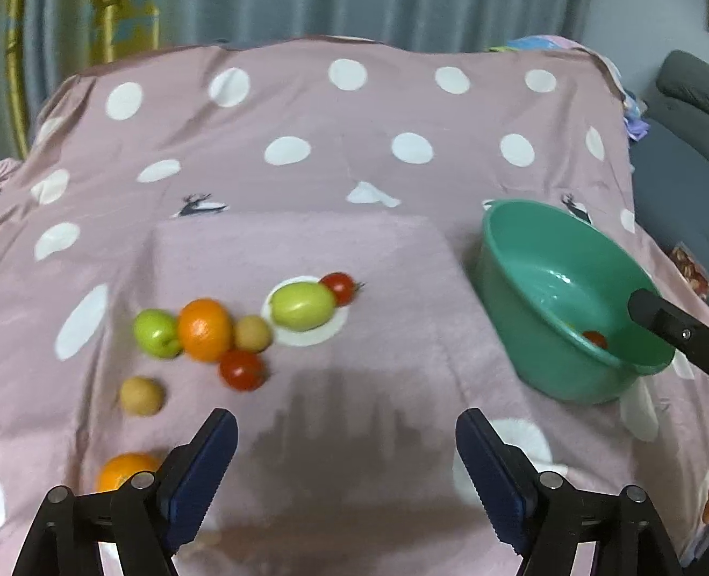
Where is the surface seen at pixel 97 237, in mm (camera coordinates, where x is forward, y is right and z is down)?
(294, -295, -67)

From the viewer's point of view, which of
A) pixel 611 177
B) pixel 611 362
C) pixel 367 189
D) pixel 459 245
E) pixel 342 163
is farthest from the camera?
pixel 611 177

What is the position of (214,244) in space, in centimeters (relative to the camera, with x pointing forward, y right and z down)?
(28.0, -12.6, -4.2)

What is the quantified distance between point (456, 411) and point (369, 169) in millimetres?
369

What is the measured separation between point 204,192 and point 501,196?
431 millimetres

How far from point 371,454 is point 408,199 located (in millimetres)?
322

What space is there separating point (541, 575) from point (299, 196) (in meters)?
0.400

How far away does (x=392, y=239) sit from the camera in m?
0.310

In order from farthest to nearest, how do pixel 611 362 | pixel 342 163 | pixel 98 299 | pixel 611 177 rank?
pixel 611 177
pixel 342 163
pixel 98 299
pixel 611 362

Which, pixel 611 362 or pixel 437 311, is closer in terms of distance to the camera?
pixel 611 362

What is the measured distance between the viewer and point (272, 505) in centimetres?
14.8

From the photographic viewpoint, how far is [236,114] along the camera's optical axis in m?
0.467

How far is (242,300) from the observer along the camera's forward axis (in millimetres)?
255

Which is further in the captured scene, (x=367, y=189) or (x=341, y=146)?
(x=341, y=146)

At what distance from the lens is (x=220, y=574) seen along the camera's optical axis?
0.302ft

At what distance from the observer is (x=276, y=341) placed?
0.761ft

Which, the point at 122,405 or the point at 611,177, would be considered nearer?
the point at 122,405

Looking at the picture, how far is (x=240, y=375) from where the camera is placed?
0.189m

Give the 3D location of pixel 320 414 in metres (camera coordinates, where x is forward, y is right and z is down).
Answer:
(0.194, -0.021, 0.078)

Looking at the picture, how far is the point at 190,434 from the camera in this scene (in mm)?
171

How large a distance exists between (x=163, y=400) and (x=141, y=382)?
0.021m

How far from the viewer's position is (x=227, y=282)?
26.5 cm

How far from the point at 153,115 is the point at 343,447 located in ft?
1.841
